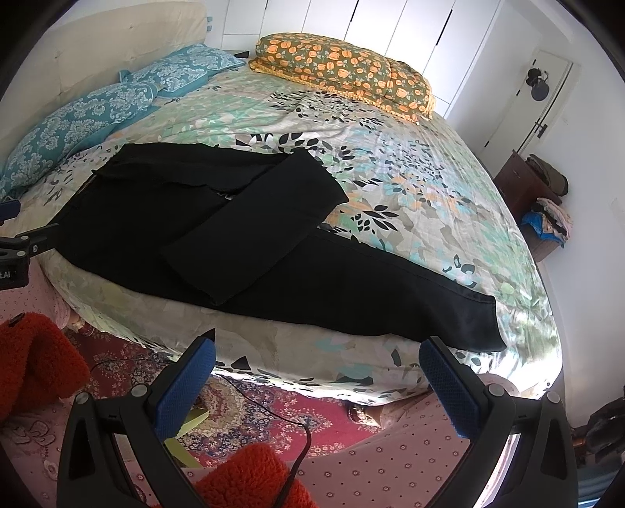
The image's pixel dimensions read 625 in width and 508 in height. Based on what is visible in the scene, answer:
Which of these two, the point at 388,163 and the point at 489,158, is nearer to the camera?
the point at 388,163

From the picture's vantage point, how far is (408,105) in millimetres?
881

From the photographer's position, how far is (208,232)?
1.083 ft

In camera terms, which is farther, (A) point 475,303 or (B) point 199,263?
(A) point 475,303

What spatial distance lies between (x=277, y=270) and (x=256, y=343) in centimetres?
10.6

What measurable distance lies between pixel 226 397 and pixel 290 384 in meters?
0.406

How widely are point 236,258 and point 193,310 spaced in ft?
0.304

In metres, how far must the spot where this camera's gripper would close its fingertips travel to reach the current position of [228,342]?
0.185

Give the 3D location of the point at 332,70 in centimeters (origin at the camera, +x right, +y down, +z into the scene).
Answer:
(7.6, -91.3, 82.5)

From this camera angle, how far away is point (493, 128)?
2.047 metres

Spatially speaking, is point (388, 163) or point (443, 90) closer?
point (388, 163)

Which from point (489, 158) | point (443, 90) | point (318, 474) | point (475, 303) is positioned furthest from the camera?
point (489, 158)

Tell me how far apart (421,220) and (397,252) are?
15.0cm

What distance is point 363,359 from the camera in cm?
29.2

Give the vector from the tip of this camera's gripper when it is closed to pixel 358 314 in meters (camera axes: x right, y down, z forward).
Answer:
(0.057, 0.026, 0.186)

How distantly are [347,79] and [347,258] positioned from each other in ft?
3.281

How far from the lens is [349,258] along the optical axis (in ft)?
1.224

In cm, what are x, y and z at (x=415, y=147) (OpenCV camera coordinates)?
(36.0, -43.6, 73.8)

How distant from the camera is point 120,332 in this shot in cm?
27.5

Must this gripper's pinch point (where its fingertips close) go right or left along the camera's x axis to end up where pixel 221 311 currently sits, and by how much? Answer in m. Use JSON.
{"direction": "left", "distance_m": 0.119}

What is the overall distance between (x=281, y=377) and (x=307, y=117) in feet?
2.501

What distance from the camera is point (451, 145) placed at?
903 millimetres

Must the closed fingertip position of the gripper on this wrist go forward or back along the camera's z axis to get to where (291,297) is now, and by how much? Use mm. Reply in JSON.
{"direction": "forward", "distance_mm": 183}

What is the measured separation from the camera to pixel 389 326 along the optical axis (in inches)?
12.36

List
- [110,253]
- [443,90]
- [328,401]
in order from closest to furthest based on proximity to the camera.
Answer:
[110,253], [328,401], [443,90]

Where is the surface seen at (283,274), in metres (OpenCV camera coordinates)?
(-0.044, 0.009, 0.329)

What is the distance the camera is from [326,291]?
1.076ft
